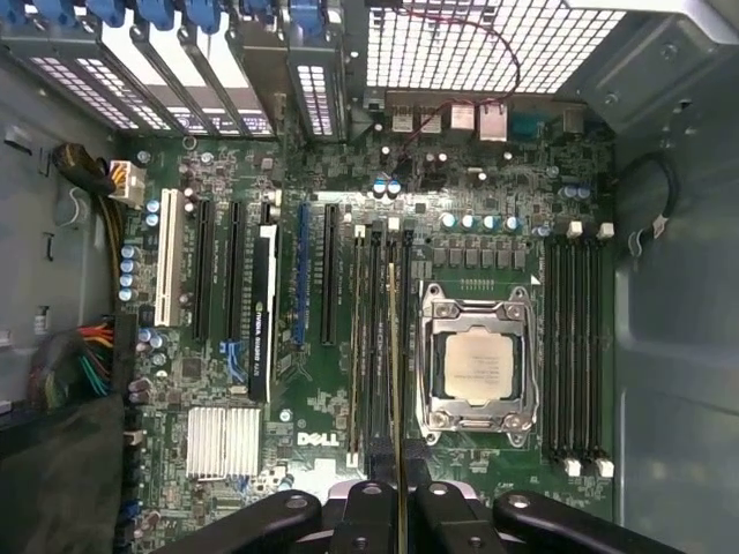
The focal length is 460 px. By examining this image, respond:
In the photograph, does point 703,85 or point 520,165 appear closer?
point 703,85

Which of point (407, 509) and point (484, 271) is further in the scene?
point (484, 271)

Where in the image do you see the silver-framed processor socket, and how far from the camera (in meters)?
[479, 364], 0.288 meters

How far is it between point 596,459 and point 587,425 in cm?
2.2

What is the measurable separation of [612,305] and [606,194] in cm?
7.4

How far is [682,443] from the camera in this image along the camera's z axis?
0.236 metres

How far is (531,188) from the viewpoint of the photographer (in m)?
0.304

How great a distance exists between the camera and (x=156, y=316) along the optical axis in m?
0.279

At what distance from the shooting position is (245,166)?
30.2 centimetres

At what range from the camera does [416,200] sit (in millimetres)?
302

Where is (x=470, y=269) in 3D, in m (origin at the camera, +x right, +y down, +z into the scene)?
(0.066, -0.009, 0.299)

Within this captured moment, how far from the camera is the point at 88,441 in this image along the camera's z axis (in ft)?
0.762

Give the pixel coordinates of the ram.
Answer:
[395, 347]

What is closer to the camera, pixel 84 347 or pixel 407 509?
pixel 407 509

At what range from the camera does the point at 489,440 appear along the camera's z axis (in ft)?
0.961

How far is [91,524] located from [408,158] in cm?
27.7

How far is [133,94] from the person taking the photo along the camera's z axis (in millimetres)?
242

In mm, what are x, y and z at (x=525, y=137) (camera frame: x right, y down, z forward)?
(105, -97, 303)

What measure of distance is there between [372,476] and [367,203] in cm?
19.8
